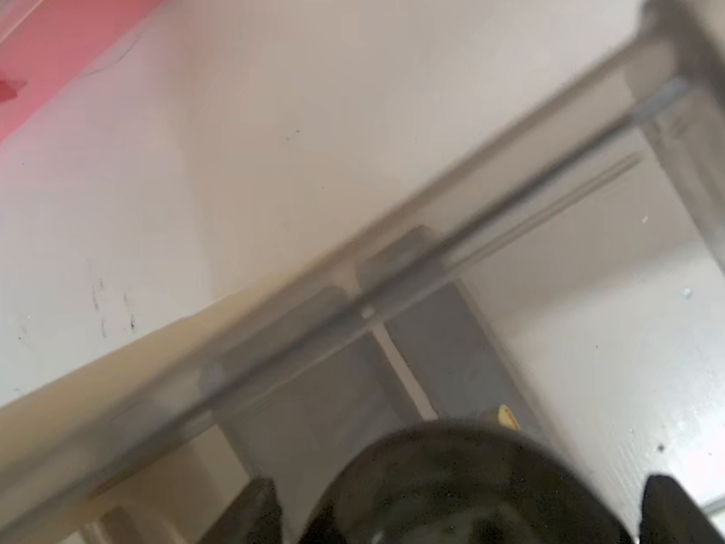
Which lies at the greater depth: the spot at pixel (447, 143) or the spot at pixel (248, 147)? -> spot at pixel (248, 147)
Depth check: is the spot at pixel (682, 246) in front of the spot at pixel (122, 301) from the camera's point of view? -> Yes
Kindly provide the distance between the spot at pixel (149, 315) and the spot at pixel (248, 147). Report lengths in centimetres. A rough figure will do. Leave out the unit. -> 12
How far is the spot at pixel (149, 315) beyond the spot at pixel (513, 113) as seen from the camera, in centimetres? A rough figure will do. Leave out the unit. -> 12
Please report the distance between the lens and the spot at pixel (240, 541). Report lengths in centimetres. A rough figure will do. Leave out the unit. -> 9
